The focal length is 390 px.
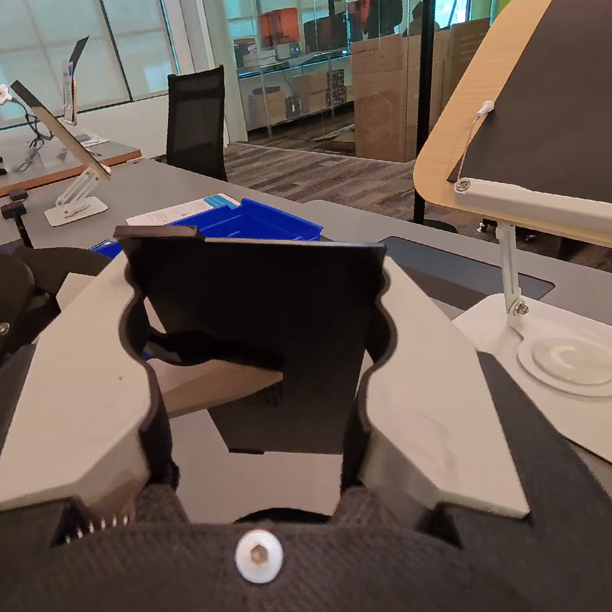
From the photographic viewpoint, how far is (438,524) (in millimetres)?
66

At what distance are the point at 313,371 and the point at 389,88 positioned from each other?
3585 mm

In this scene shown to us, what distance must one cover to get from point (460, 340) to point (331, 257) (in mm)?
40

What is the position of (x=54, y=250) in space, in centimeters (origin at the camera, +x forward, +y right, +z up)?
(16.8, -11.9, 2.6)

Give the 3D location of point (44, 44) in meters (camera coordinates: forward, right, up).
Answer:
(3.815, -2.891, 2.868)

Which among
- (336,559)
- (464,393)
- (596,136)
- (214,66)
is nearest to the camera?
(336,559)

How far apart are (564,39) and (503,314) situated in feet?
0.874

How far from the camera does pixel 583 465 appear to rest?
2.87 inches

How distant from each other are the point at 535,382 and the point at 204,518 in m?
0.318

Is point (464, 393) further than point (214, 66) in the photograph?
No

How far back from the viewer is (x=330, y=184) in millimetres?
3194

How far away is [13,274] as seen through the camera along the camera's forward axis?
0.155m

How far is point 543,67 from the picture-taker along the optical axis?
355 millimetres

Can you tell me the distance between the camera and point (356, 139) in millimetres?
3697

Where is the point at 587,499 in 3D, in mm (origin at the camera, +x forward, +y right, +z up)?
(68, 42, -30)

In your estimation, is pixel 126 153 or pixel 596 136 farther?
pixel 126 153

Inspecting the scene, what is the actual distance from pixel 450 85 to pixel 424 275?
354.1 cm

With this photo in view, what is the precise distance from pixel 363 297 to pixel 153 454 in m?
0.078

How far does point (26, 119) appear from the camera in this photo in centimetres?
386.6

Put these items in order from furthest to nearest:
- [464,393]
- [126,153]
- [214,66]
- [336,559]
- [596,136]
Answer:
[214,66] → [126,153] → [596,136] → [464,393] → [336,559]

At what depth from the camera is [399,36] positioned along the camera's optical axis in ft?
9.693

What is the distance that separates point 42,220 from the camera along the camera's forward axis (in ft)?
3.604
